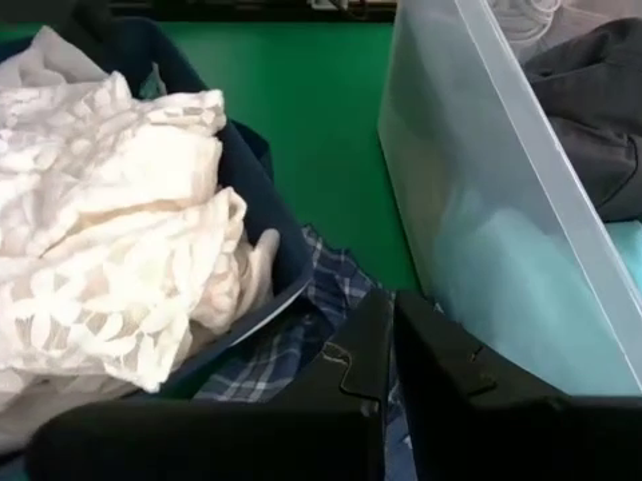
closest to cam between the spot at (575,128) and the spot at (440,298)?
spot at (575,128)

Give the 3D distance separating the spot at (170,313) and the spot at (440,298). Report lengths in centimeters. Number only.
22.2

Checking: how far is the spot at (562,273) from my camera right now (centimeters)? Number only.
18.8

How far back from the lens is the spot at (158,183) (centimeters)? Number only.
29.9

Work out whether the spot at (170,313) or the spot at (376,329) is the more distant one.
spot at (170,313)

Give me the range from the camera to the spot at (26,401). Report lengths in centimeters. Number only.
27.1

